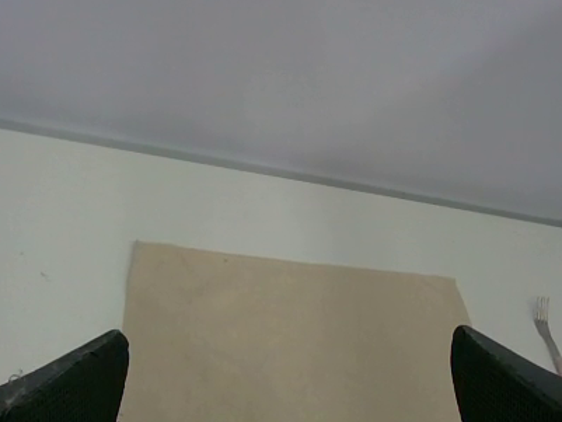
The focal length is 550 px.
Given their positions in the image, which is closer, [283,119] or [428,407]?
[428,407]

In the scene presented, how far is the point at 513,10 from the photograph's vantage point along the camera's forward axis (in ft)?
2.438

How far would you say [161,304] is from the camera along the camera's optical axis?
652 millimetres

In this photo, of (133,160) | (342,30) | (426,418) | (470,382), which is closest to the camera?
(470,382)

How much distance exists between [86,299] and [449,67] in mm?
582

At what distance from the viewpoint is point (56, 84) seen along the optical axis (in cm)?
75.4

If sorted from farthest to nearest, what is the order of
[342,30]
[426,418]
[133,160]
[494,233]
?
[494,233] > [133,160] > [342,30] > [426,418]

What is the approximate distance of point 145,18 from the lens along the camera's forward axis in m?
0.698

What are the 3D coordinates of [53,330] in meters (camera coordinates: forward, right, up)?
(0.591, -0.247, -0.130)

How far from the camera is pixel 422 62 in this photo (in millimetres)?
790

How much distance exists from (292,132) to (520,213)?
516mm

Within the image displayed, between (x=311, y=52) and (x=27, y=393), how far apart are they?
71.6 cm

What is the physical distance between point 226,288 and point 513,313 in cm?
46.3

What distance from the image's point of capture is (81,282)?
25.20 inches

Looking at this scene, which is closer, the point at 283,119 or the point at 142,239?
the point at 142,239

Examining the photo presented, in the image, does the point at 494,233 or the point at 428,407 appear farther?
the point at 494,233

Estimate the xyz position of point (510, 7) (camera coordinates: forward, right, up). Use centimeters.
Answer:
(73.9, 30.3, 26.7)

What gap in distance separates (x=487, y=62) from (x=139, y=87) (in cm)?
49.2

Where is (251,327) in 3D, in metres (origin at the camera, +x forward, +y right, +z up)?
(0.669, -0.036, -0.143)

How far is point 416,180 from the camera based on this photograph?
0.975 metres

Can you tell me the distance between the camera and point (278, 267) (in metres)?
0.746

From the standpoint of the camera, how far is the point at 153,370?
1.951 ft

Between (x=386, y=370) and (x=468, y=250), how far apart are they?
0.314m
